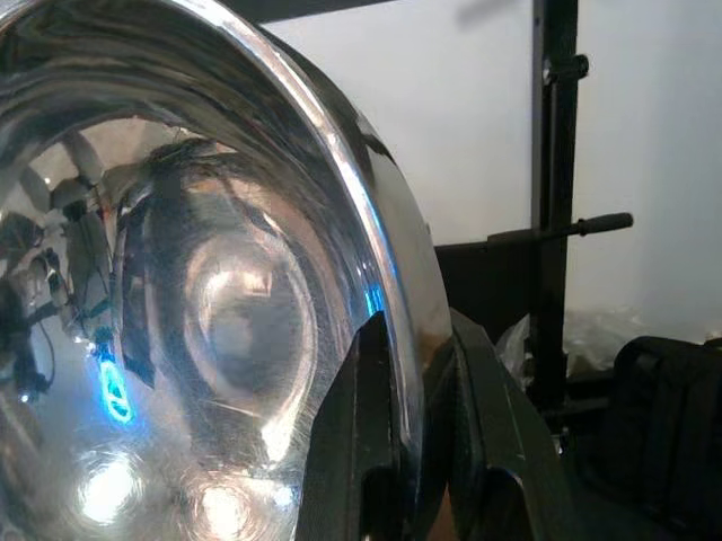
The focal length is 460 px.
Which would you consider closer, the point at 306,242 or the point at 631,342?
the point at 306,242

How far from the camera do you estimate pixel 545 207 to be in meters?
0.75

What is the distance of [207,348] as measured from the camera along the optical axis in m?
0.14

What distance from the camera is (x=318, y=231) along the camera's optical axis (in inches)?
4.32

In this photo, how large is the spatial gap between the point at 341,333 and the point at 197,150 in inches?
2.46

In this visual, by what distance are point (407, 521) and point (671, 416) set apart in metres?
0.90

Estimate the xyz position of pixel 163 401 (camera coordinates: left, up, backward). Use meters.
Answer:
(0.062, -0.043, -0.144)

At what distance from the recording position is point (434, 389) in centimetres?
7.2

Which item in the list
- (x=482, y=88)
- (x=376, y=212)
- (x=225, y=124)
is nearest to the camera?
(x=376, y=212)

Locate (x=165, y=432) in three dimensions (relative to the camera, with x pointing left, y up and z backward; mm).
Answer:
(61, -53, -144)

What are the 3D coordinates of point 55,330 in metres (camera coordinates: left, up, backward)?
(0.099, -0.022, -0.149)

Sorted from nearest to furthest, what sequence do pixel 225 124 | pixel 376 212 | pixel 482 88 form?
1. pixel 376 212
2. pixel 225 124
3. pixel 482 88

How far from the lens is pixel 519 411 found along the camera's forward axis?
0.07 m

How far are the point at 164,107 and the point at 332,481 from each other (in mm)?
101

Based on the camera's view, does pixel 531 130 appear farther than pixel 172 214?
Yes

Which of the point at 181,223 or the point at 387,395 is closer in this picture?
the point at 387,395

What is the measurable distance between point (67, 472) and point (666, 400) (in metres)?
0.89

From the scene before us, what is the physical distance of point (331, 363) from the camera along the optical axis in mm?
119

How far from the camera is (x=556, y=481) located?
0.210ft

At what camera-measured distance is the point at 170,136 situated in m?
0.12

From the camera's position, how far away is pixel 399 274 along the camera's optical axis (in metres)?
0.07

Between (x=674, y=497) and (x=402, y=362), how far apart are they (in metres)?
0.98

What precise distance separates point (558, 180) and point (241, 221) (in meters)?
0.70
